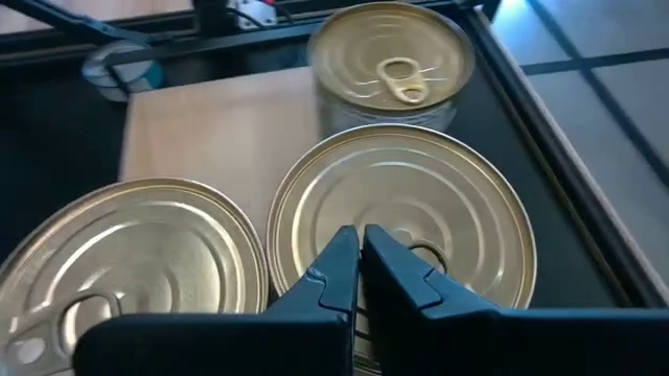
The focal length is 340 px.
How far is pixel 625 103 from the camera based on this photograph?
5.002 feet

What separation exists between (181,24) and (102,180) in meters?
0.257

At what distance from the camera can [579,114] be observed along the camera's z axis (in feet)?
4.942

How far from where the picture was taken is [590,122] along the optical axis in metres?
1.480

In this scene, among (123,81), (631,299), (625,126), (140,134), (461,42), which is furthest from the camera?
(625,126)

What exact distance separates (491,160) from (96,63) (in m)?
0.509

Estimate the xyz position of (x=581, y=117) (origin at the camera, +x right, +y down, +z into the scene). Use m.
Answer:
(1.104, -0.310, 1.499)

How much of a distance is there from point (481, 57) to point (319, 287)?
0.506m

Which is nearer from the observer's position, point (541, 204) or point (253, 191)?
point (253, 191)

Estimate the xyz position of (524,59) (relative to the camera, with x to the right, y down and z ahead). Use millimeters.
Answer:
(963, -645, 1702)

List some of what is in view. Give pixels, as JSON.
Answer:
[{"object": "gold-lidded tin", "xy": [450, 210]}]

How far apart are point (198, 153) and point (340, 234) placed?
0.583 feet

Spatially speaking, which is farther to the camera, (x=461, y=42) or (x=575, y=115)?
(x=575, y=115)

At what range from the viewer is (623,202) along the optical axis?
50.46 inches

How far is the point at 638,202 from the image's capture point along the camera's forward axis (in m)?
1.279

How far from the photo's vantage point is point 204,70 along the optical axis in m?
0.471

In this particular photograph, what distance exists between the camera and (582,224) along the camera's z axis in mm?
355

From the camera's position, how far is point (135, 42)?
1.510 ft
